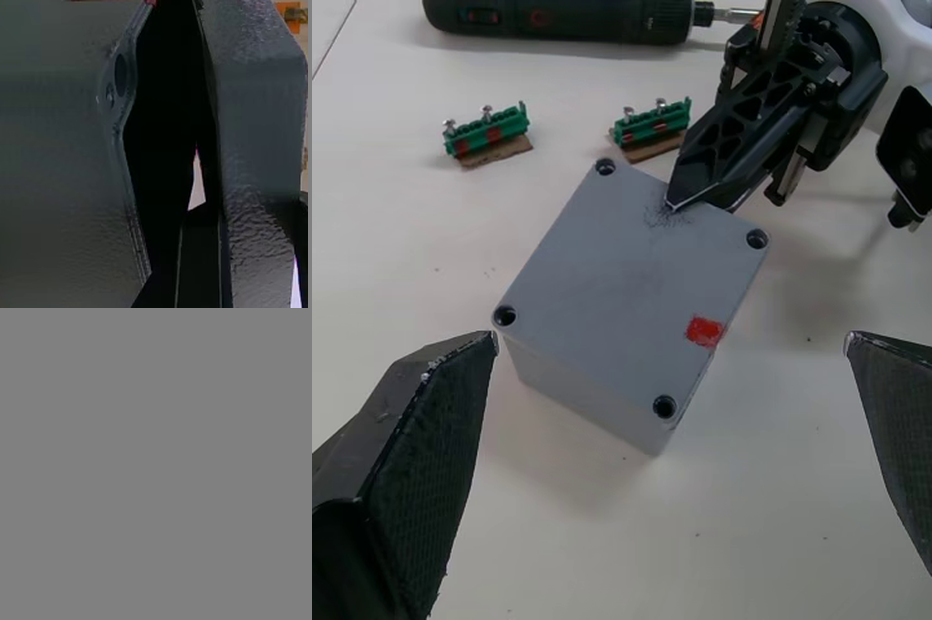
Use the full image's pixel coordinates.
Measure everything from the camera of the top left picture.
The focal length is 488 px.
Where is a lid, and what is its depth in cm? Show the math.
Location: (251, 122)
Edges: (219, 138), (304, 126)
Span in the image = √((304 - 219)² + (138 - 126)²) = 86 px
Real span ≈ 1.5 cm
Depth = focal length · real span / span in the image = 488 · 1.5 / 86 = 8.5 cm
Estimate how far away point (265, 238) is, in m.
0.099
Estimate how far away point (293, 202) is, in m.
0.094
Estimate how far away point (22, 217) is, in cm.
9.8
